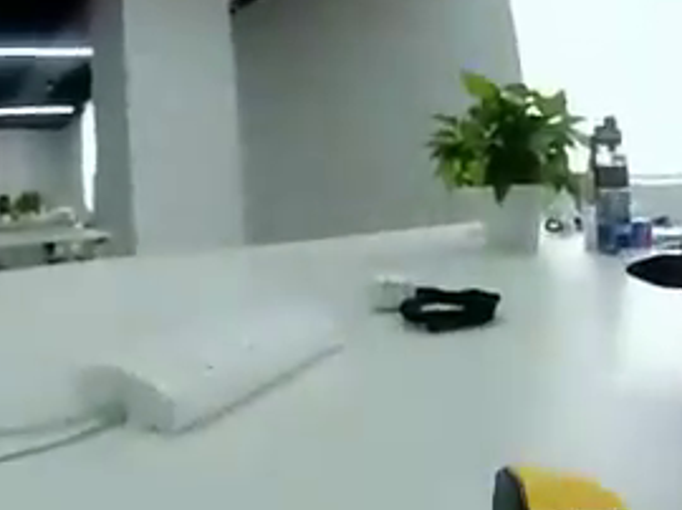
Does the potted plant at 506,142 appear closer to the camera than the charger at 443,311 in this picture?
no

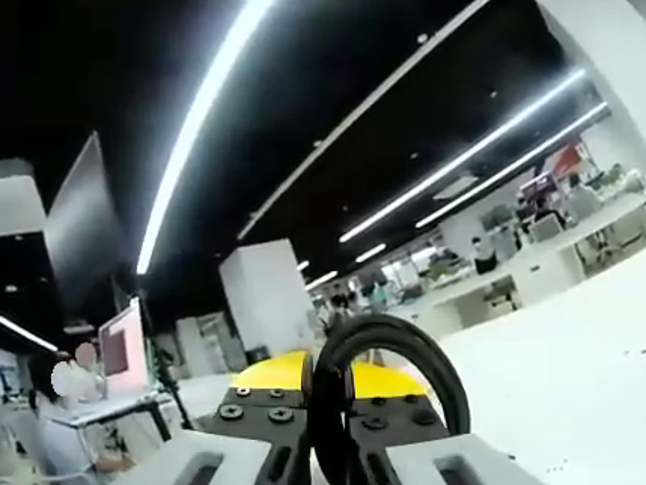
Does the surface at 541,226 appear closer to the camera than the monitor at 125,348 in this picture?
no

